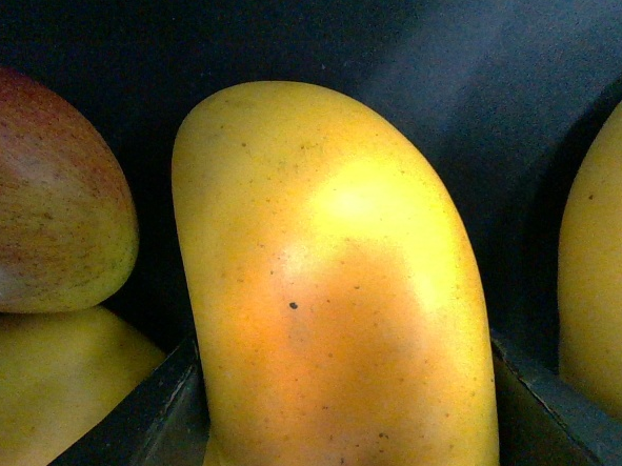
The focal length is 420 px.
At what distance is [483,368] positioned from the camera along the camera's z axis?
0.250 ft

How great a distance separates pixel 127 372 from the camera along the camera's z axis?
10.8 centimetres

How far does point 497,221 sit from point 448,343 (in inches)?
2.23

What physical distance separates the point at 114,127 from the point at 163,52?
1.04 inches

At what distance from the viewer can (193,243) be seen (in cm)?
7.8

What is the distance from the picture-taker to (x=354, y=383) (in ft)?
0.230

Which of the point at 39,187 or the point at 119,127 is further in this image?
the point at 119,127

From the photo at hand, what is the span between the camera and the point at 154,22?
11.6 cm

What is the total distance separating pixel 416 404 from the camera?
70 millimetres

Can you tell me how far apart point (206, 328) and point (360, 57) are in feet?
0.262

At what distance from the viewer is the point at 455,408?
71mm

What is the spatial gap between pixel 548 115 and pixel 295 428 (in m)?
0.098

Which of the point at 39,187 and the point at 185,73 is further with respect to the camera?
the point at 185,73

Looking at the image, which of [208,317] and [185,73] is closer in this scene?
[208,317]

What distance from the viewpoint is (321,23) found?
11.1cm

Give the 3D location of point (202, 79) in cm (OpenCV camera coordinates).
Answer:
(-3.0, -4.3, 11.8)

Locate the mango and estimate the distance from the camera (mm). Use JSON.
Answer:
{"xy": [334, 302], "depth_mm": 70}

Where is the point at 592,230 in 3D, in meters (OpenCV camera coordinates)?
(0.055, 0.000, 0.081)
